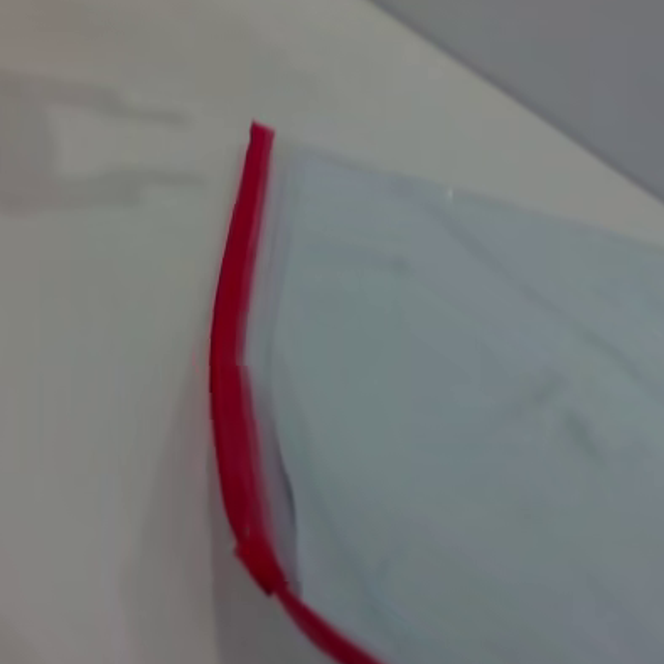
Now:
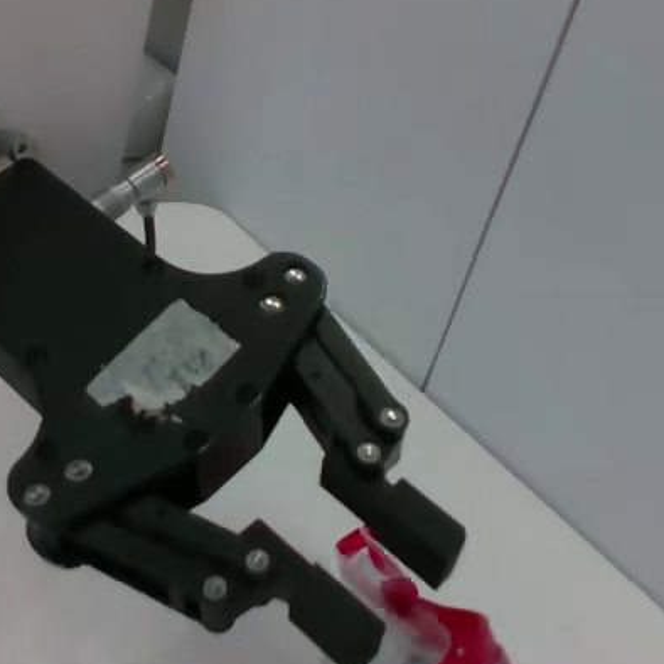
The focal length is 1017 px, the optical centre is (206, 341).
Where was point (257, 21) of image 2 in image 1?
out of view
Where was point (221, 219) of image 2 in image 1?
out of view
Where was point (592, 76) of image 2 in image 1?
out of view
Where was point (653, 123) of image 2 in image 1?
out of view
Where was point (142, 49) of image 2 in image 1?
out of view
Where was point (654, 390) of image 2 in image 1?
out of view
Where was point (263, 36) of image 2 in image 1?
out of view
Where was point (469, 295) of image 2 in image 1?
out of view
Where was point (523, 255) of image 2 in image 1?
out of view
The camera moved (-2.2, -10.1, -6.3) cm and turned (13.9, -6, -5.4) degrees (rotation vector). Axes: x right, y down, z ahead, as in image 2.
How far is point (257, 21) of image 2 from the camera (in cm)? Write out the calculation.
Same point in image 1: out of view, so can't triangulate
Estimated depth ≈ 75.6 cm
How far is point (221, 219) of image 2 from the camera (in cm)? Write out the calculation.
Same point in image 1: out of view, so can't triangulate
Estimated depth ≈ 80.9 cm
